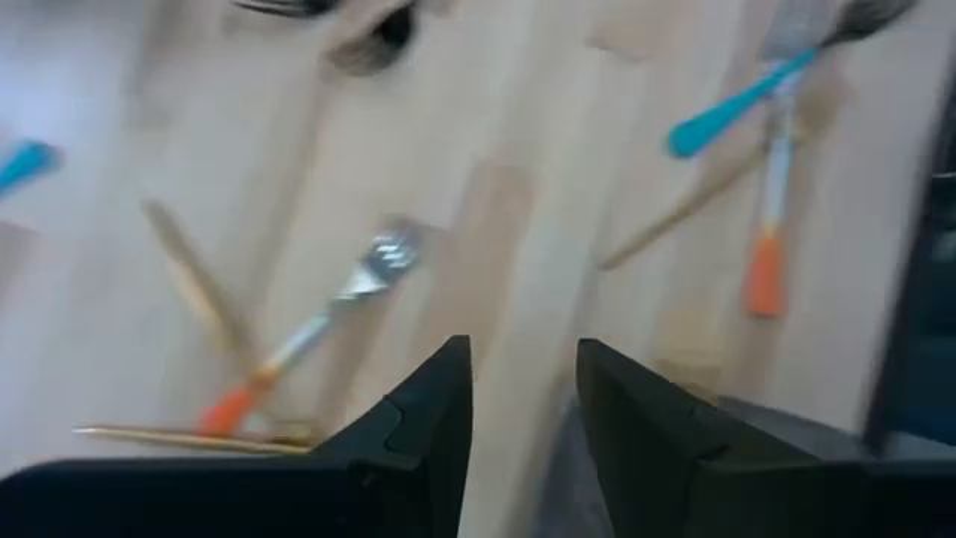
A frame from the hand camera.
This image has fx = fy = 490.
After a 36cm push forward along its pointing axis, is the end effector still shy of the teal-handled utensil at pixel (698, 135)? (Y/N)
N
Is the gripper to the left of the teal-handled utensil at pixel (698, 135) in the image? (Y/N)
Y
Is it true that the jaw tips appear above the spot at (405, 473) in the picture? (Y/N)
Y
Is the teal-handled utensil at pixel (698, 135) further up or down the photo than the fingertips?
up
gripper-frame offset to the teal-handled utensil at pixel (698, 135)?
12.4cm right, 3.4cm up and 21.6cm forward
